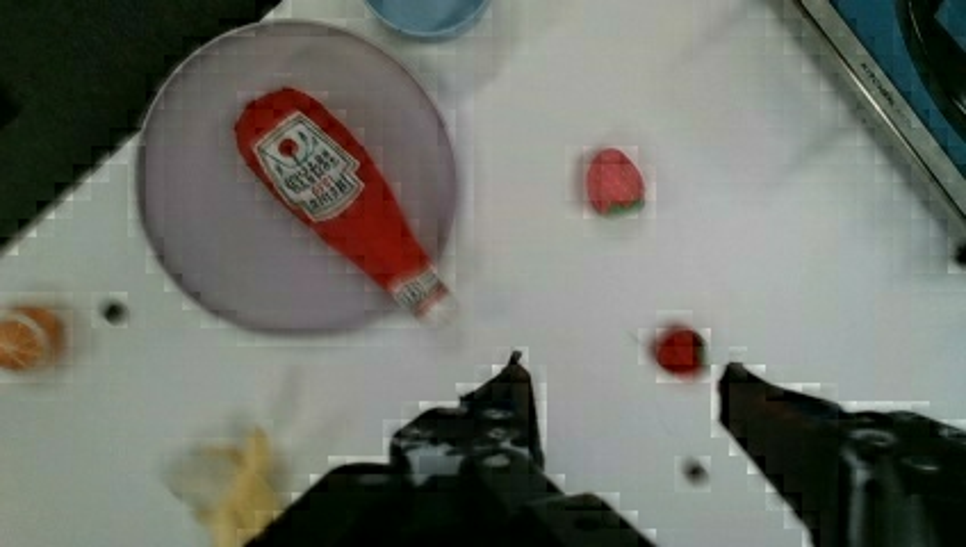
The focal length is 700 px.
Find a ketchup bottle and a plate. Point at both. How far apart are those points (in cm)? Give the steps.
Ketchup bottle: pixel (338, 206), depth ≈ 51.1 cm
Plate: pixel (206, 245), depth ≈ 54.4 cm
Gap across the image ≈ 11.2 cm
Depth gap = 54.4 - 51.1 = 3.3 cm
Total distance = sqrt(gap across the image^2 + depth gap^2) = sqrt(11.2^2 + 3.3^2) = 11.7 cm
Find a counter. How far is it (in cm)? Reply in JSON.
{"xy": [547, 263], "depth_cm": 55.2}
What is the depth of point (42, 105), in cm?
118.0
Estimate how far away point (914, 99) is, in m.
0.535
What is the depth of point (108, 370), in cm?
54.7
